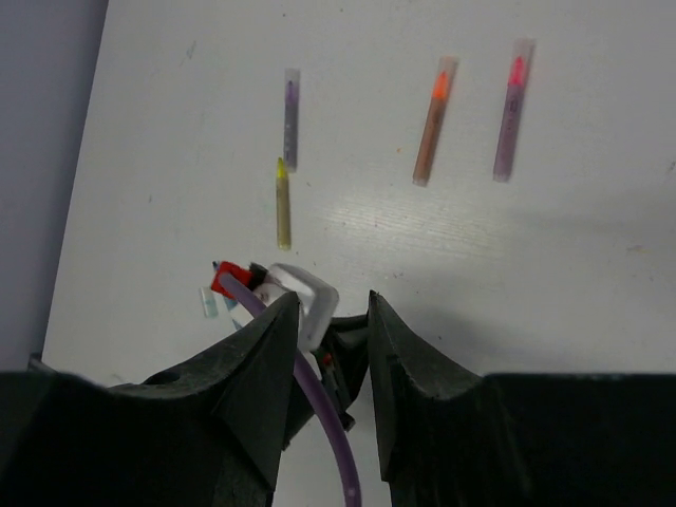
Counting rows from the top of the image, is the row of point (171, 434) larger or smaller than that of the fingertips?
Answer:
The row number is larger for point (171, 434).
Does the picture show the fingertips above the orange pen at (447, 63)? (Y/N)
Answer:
N.
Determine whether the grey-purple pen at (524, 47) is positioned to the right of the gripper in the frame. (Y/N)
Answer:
Y
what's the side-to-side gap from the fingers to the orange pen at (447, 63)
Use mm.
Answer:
97 mm to the right, roughly.
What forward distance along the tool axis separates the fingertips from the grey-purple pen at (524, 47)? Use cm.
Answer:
Roughly 28.0 cm.
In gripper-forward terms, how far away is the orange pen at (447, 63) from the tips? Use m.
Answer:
Roughly 0.301 m ahead of the tips.
